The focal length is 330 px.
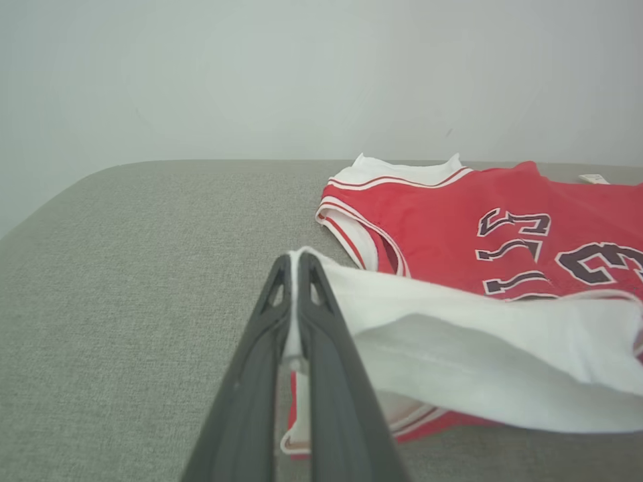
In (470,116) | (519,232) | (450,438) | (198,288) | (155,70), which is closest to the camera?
(450,438)

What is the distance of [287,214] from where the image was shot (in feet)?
1.025

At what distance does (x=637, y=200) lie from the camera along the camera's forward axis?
0.337 meters

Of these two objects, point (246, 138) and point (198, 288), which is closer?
point (198, 288)

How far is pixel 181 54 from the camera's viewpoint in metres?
0.542

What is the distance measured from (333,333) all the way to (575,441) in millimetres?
176

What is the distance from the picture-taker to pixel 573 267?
254 millimetres

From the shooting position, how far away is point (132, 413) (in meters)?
0.160

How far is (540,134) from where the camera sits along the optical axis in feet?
2.140

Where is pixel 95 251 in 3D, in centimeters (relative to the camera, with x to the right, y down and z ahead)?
(-19.8, 0.9, 26.4)

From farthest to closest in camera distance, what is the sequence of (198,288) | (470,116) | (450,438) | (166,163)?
1. (470,116)
2. (166,163)
3. (198,288)
4. (450,438)

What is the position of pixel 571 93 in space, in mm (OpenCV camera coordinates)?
(454, -269, 617)

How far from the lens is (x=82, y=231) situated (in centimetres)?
29.2

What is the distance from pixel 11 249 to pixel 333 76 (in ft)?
1.744

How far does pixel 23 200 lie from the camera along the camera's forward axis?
2.115ft

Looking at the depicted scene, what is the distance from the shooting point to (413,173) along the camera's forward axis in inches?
14.35

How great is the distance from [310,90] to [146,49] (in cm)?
29.1

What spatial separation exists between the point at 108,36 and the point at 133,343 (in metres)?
0.579

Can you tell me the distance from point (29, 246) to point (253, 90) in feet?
1.444

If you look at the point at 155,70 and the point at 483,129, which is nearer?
the point at 155,70

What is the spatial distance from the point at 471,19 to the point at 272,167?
16.86 inches

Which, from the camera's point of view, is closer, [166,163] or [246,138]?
[166,163]

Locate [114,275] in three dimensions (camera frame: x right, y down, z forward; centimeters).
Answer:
(-16.3, 2.7, 23.8)
